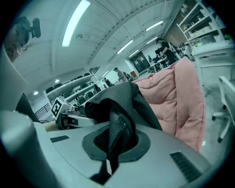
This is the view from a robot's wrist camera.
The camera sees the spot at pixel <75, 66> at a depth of 7.7 ft.
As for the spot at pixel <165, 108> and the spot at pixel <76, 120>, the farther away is the spot at pixel <165, 108>.
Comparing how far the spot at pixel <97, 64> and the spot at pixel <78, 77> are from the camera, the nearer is the spot at pixel <78, 77>.
